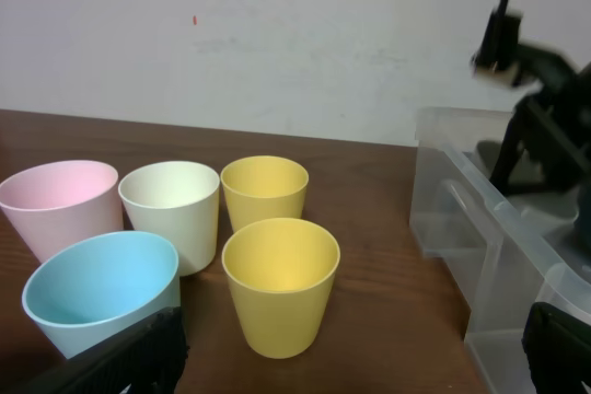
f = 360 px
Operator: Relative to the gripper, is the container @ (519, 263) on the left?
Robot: No.
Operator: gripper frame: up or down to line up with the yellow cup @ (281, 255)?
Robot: Down.
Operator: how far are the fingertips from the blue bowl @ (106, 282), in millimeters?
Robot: Around 218 millimeters.
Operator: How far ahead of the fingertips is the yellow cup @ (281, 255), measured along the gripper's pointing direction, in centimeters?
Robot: Around 15.5 centimeters.
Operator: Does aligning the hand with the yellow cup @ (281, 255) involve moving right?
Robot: No.
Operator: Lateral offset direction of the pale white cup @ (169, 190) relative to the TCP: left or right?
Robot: Left.
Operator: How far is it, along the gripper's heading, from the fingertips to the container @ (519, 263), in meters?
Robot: Around 0.093 meters.
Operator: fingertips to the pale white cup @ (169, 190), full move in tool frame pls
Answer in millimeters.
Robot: Left: 164 millimeters / down: 65 millimeters / forward: 223 millimeters.
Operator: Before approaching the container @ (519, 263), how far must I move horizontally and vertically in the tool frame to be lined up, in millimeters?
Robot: Right: 97 millimeters / down: 49 millimeters.
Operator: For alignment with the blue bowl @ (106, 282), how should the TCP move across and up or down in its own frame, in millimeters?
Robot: Left: 163 millimeters / down: 84 millimeters.
